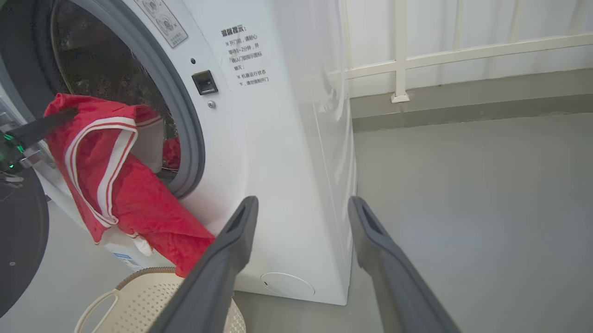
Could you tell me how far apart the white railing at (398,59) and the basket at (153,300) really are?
Around 1026 millimetres
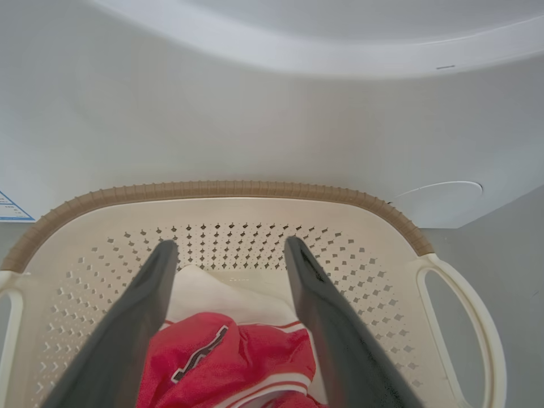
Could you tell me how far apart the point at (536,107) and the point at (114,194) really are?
Around 278 millimetres
